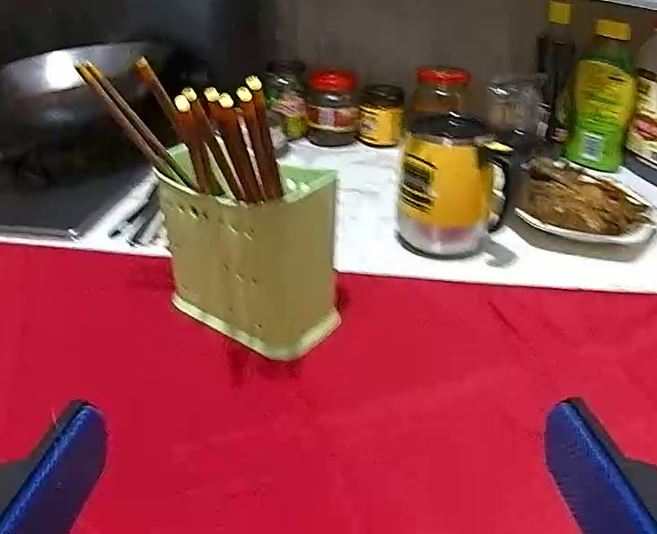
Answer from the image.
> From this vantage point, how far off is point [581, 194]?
~64.2 cm
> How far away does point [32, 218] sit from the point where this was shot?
~62.7 cm
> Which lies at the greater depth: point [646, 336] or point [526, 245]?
point [526, 245]
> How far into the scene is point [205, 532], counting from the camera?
~29.7 cm
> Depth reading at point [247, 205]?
~37.4 cm
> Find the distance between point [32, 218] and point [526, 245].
~59.8 cm
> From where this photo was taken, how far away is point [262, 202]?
~36.8 cm
